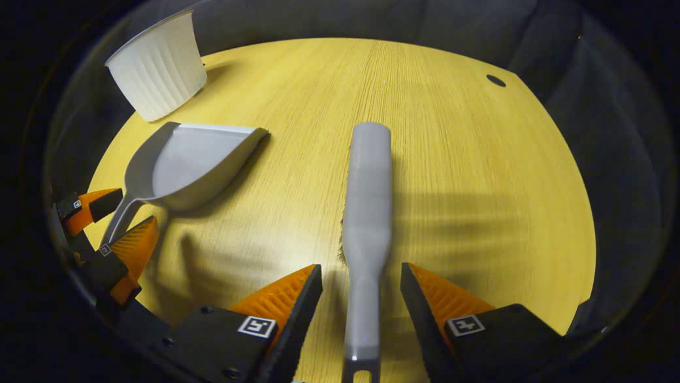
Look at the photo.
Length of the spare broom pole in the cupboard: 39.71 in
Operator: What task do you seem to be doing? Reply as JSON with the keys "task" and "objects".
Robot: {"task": "sweeping up with a brush and dustpan", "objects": ["brush", "dustpan", "bin"]}
Operator: What distance separates the spot at (483, 253) from the camera in meters?
Robot: From the viewpoint of this photo, the spot at (483, 253) is 0.185 m away.
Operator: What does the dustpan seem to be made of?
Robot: Grey plastic
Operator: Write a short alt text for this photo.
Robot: A grey brush, a dustpan and a white bin on a yellowish wood-grain table, with orange and black gripper fingers in front.
Operator: How far from the spot at (493, 208) is the spot at (483, 253) in meters?
Robot: The real-world distance between the spot at (483, 253) and the spot at (493, 208) is approximately 0.065 m.
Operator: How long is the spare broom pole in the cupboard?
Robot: 39.71 in
